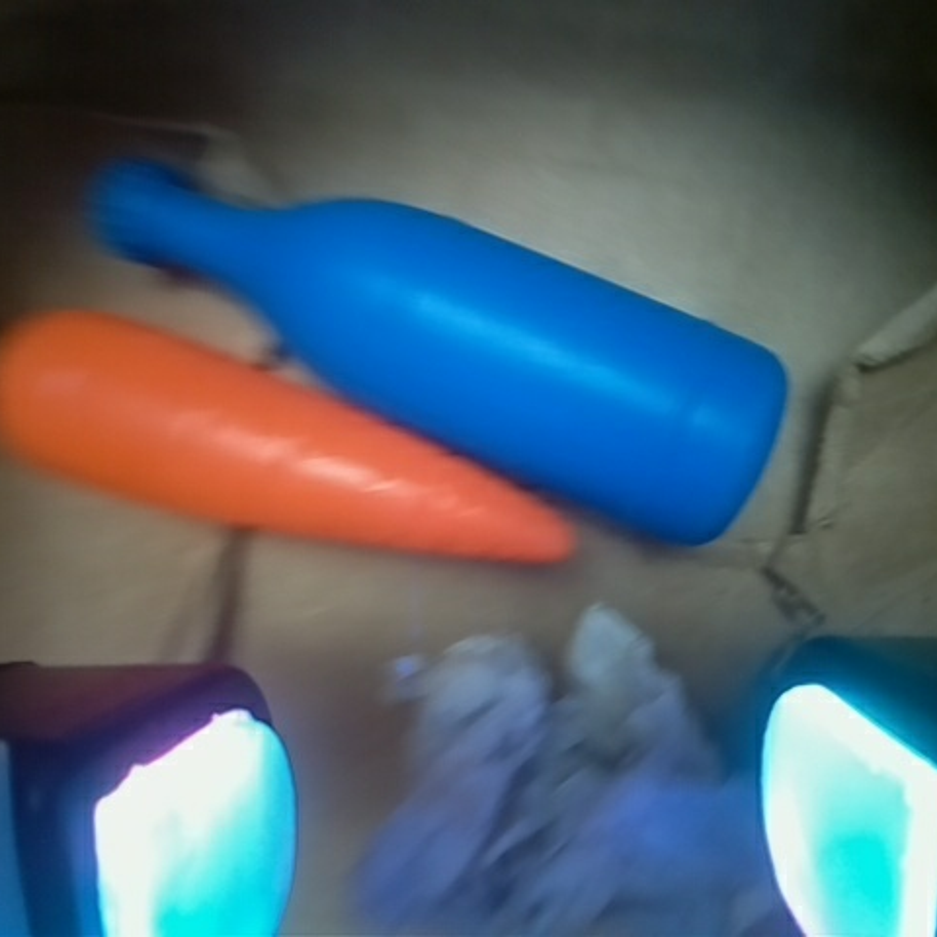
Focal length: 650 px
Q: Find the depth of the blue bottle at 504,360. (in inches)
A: I'd say 3.6 inches.
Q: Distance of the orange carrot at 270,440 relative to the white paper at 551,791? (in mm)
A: The distance is about 63 millimeters.
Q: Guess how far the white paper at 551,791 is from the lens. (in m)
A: 0.083 meters or so.
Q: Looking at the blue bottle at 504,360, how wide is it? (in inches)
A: It's about 1.2 inches across.
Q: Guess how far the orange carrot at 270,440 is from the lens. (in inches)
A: About 3.7 inches.
